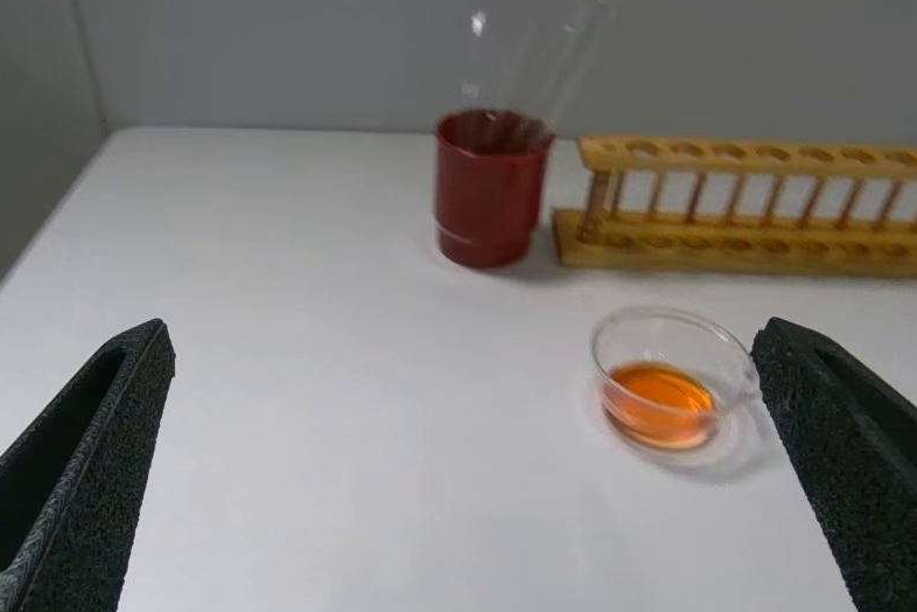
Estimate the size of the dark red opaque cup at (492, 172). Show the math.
True size ≈ 11.1 cm
Edge pixels: (491, 267), (494, 111)
Apparent size = √((494 - 491)² + (267 - 111)²) = 156 px
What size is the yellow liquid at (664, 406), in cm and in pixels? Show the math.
True size ≈ 5.7 cm
Edge pixels: (604, 392), (712, 418)
Apparent size = √((712 - 604)² + (418 - 392)²) = 111 px
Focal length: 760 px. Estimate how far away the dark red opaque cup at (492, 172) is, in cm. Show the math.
Depth = focal length · true size / apparent size = 760 · 11.1 / 156 = 54.1 cm
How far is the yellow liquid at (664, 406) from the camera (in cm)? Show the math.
Depth = focal length · true size / apparent size = 760 · 5.7 / 111 = 39.0 cm
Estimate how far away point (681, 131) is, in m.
0.700
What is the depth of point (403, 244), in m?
0.554
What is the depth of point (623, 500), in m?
0.379
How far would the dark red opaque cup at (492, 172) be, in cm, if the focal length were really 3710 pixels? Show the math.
Depth = focal length · true size / apparent size = 3710 · 11.1 / 156 = 264.0 cm
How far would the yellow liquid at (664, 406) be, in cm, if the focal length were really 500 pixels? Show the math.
Depth = focal length · true size / apparent size = 500 · 5.7 / 111 = 25.7 cm
